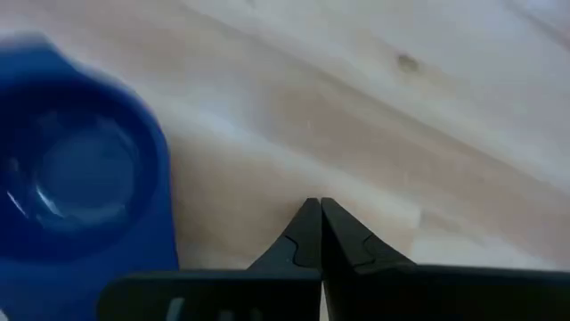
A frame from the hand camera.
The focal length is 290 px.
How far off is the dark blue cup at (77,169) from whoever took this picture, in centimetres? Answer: 9.1 cm
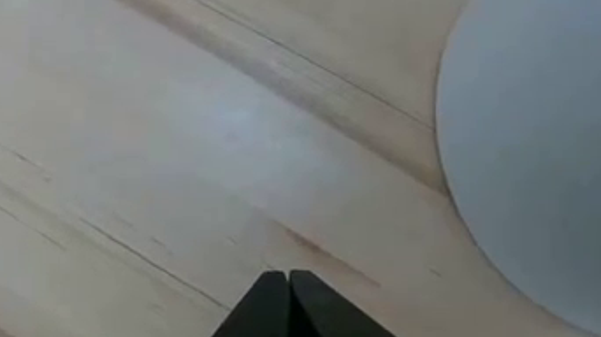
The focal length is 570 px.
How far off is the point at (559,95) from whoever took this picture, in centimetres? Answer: 8.0 cm
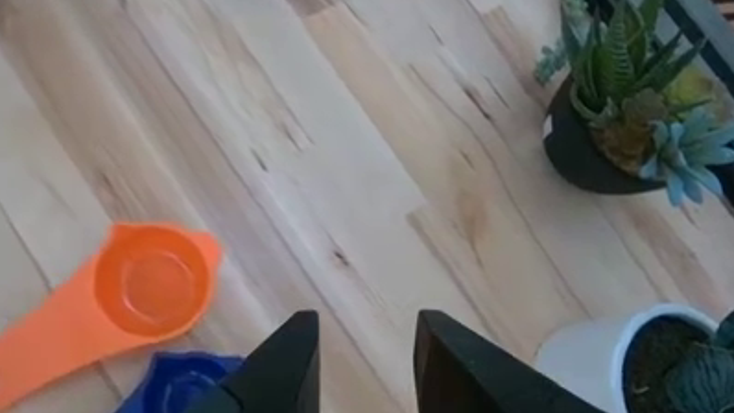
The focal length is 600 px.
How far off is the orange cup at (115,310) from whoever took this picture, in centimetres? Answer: 28.5 cm
